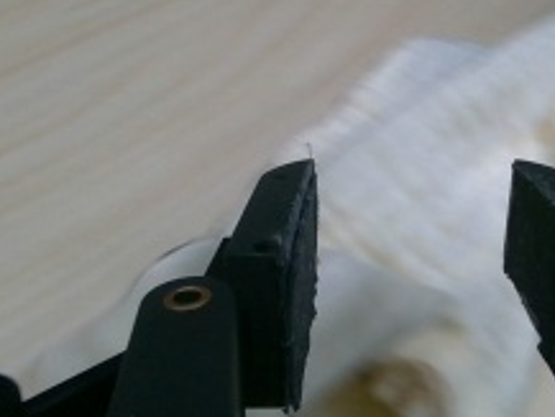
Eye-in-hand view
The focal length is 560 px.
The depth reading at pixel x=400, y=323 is eighteen centimetres.
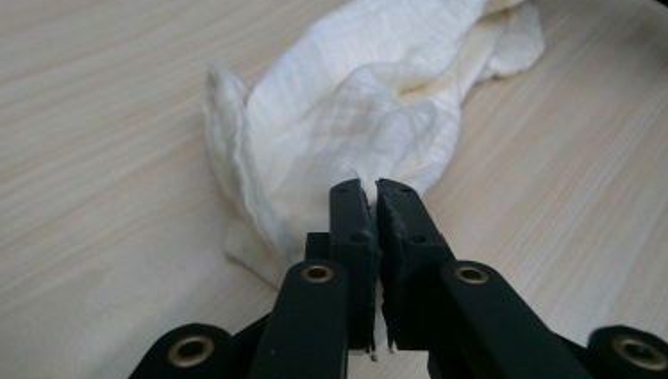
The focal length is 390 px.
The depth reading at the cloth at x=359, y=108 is sixteen centimetres.
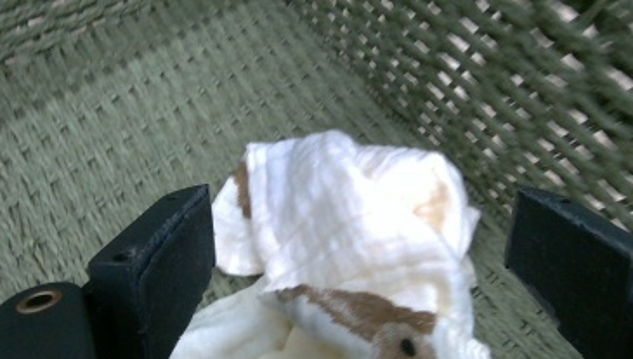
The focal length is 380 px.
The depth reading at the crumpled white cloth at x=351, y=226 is fifteen centimetres.
